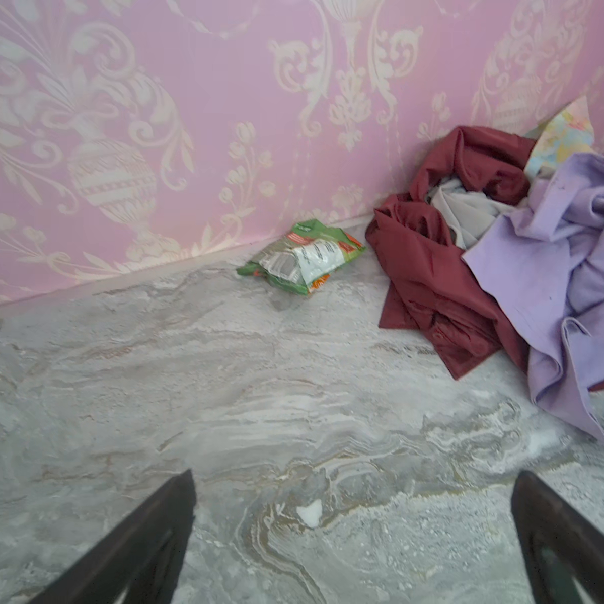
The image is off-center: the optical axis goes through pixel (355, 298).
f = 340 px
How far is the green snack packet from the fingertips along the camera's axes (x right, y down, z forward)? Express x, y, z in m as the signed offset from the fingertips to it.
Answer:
(-0.066, -0.091, 0.317)
